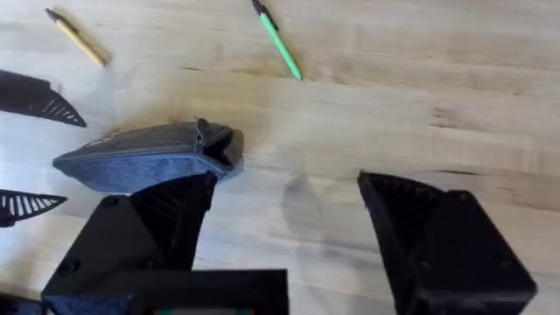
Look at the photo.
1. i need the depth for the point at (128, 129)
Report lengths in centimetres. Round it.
The point at (128, 129) is at a depth of 49 centimetres.
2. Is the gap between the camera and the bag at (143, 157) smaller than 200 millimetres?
Nope.
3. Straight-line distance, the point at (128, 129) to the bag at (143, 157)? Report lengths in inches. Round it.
The vector from the point at (128, 129) to the bag at (143, 157) has a length of 5 inches.
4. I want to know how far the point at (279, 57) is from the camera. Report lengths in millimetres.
The distance from the camera to the point at (279, 57) is 478 millimetres.
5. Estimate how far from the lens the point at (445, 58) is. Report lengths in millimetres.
The distance between the lens and the point at (445, 58) is 448 millimetres.
